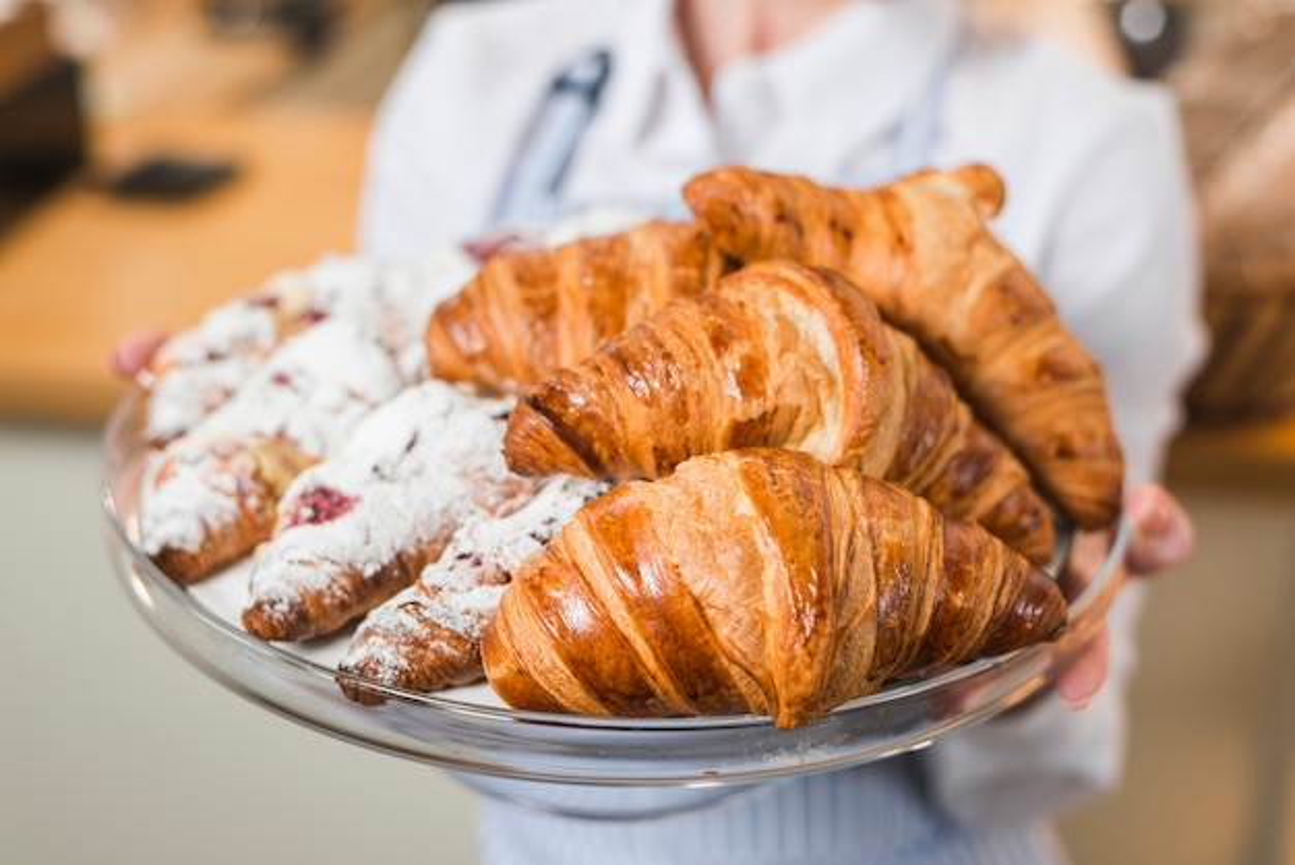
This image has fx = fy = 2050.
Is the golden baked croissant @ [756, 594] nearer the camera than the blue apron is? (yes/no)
yes

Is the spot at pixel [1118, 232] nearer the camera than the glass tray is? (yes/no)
no

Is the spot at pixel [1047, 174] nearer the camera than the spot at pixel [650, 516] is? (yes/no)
no

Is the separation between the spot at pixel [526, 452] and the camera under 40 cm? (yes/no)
no

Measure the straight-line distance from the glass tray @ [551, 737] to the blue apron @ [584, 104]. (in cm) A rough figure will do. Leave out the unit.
43

